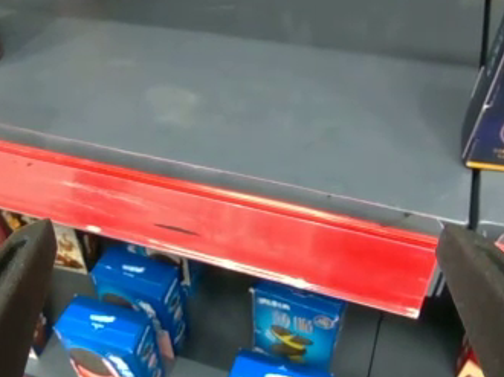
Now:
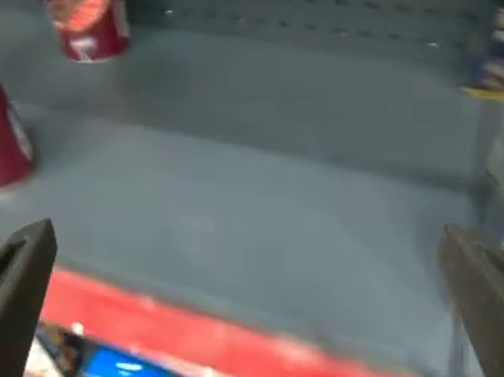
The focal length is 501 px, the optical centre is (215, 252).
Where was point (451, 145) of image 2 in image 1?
[452, 32]
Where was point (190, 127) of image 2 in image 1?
[171, 22]
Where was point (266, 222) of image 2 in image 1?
[255, 97]
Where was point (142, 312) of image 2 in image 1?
[116, 182]
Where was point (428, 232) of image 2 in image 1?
[434, 103]
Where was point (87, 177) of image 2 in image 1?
[58, 65]
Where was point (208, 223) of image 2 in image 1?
[191, 100]
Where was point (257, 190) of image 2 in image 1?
[245, 71]
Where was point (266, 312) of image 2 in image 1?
[257, 175]
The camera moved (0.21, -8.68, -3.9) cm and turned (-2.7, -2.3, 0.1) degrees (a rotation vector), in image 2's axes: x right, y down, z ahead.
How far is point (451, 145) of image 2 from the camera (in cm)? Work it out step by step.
Match in image 1: (452, 32)
Lens distortion: small
Corrected for the turn = (452, 32) rotated by (2.7, 2.3, -0.1) degrees = (482, -2)
Shift in y = -2 - 145 = -147 px
Pixels from centre = -2 - 252 = -254 px
Depth = (focal length * move down - pixels from centre * move ahead) / shift = (501 * (-8.68) - (-254) * (-3.9)) / (-147) = (-4348.68 - 990.6) / (-147) = -5339.28 / (-147) = 36.3 cm
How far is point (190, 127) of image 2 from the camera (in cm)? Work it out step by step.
Match in image 1: (171, 22)
Lens distortion: small
Corrected for the turn = (171, 22) rotated by (2.7, 2.3, -0.1) degrees = (190, -6)
Shift in y = -6 - 127 = -133 px
Pixels from centre = -6 - 252 = -258 px
Depth = (focal length * move down - pixels from centre * move ahead) / shift = (501 * (-8.68) - (-258) * (-3.9)) / (-133) = (-4348.68 - 1006.2) / (-133) = -5354.88 / (-133) = 40.3 cm
